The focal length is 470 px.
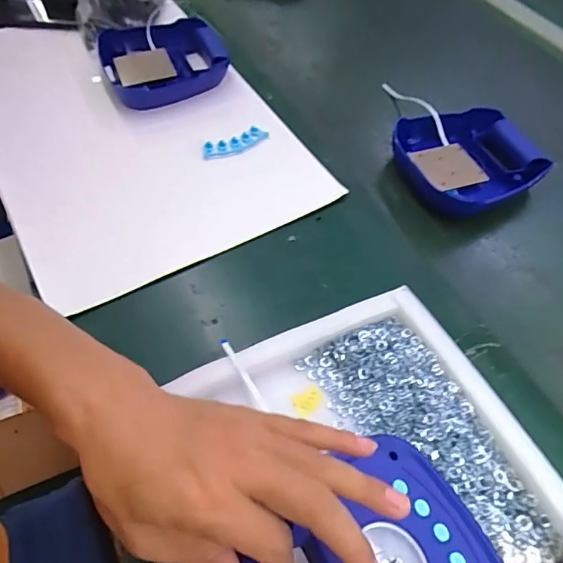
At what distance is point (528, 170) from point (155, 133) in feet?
1.718

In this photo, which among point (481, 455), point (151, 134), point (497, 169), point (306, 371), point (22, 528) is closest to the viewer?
point (481, 455)

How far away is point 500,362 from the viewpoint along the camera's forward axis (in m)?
0.482

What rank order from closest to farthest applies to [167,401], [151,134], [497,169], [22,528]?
[167,401], [22,528], [497,169], [151,134]

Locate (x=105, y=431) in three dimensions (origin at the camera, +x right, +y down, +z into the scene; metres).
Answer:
(-0.101, 0.086, 0.270)

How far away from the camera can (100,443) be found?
0.267 meters

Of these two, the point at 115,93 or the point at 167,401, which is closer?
the point at 167,401

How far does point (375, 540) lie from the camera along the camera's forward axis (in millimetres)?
301

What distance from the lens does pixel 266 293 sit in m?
0.536

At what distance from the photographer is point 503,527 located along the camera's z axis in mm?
372

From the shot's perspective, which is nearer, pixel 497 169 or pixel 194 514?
pixel 194 514

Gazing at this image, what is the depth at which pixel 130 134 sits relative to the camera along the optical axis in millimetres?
743

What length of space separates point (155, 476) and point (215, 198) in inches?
22.81

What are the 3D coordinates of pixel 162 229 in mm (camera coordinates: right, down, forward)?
(-226, -100, 897)

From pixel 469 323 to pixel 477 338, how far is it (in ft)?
0.060

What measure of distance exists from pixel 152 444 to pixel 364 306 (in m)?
0.264

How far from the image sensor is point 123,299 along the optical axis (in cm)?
50.3

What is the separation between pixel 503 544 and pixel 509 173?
17.24 inches

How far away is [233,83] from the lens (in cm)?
71.5

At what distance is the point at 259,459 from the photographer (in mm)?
260

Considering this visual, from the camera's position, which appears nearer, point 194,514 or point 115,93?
point 194,514

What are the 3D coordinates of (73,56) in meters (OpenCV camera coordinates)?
(-0.310, -0.334, 0.702)

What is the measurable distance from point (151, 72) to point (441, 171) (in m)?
0.453
